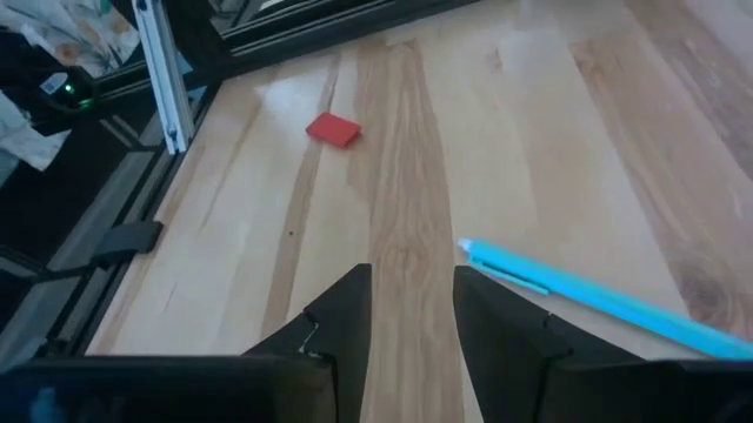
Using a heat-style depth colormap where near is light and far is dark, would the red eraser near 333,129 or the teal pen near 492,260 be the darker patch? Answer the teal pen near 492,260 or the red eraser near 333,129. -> The red eraser.
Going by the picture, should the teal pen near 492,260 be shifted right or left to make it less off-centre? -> Left.
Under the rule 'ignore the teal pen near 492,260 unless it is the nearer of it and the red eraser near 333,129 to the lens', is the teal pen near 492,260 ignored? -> No.
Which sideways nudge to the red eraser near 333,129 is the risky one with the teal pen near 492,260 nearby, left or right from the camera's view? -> Right.
